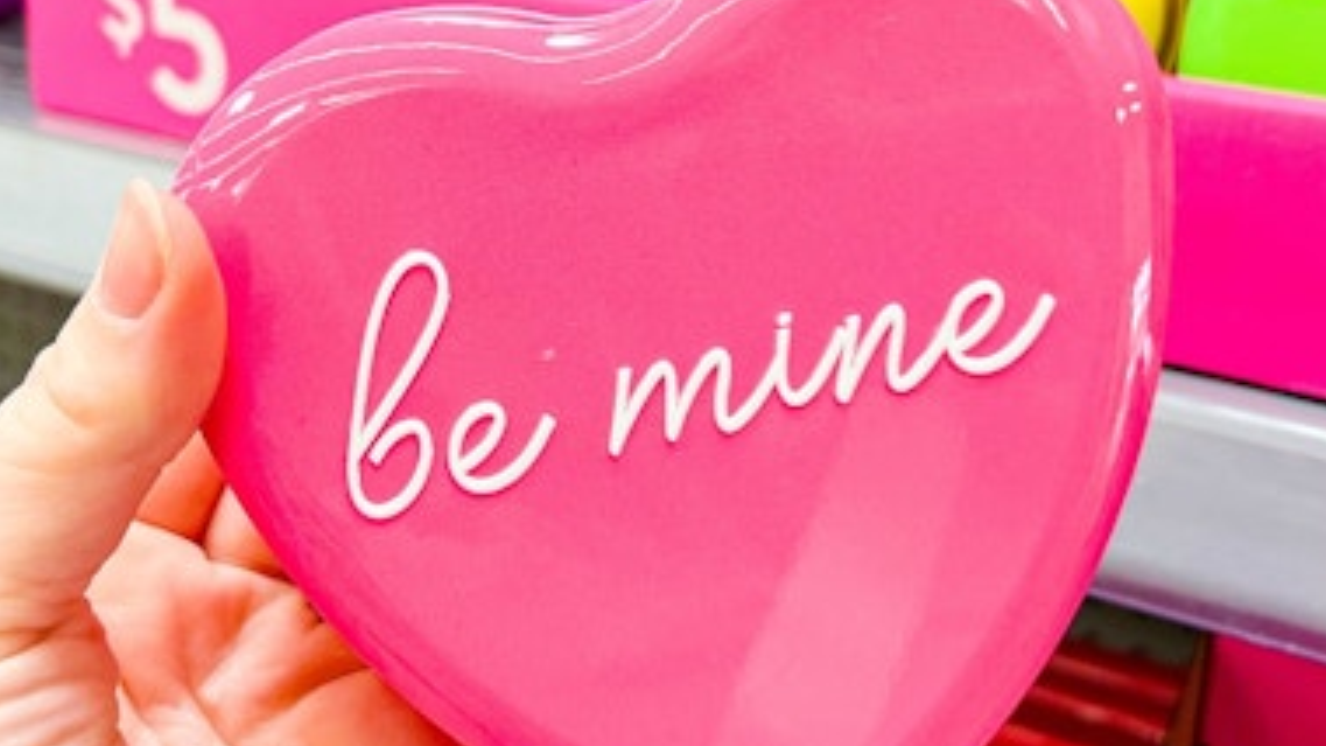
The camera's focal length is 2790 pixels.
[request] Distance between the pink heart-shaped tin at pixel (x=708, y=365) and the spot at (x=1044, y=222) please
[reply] Approximately 2.2 inches
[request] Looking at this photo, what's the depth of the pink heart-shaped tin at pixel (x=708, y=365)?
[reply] Approximately 15.7 inches
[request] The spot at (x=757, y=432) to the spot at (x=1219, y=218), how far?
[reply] Approximately 3.8 inches
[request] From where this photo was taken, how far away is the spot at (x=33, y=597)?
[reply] Approximately 16.6 inches
